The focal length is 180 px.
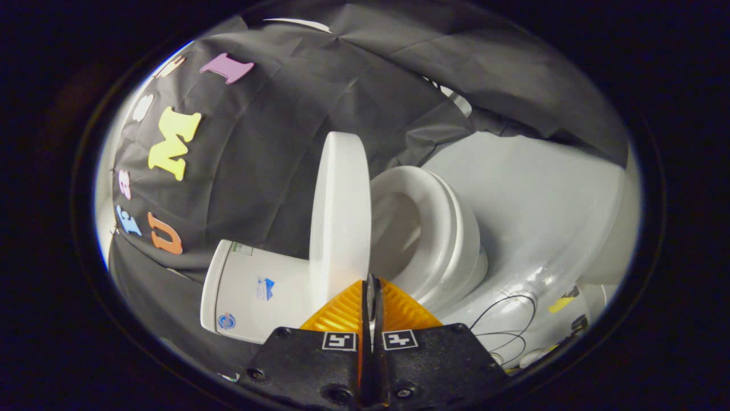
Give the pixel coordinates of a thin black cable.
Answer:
(534, 307)

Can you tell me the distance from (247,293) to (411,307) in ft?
1.586

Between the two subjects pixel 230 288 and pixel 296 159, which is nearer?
pixel 230 288

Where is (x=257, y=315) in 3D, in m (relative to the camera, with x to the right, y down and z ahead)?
(-0.277, 0.318, 0.322)

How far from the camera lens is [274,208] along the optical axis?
945mm

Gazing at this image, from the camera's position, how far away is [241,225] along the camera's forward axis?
0.908 metres

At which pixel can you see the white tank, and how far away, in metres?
(256, 291), 0.389 metres

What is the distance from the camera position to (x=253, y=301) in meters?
0.353

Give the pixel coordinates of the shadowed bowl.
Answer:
(400, 228)

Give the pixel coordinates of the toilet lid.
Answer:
(341, 217)

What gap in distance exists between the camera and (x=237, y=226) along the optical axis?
0.897 metres

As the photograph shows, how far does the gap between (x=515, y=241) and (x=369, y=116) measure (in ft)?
2.878

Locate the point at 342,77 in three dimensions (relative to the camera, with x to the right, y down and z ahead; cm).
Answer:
(-11.1, -68.5, 64.6)

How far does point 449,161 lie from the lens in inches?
33.21

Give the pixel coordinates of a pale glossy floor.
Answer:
(542, 200)

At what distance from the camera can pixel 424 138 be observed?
0.907 m

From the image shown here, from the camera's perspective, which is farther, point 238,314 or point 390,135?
point 390,135

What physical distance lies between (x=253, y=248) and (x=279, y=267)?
12.0cm

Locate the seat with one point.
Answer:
(431, 234)

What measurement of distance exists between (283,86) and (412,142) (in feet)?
2.501

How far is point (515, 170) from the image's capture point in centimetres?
49.3

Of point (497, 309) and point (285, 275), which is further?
point (285, 275)

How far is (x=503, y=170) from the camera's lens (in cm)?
54.4
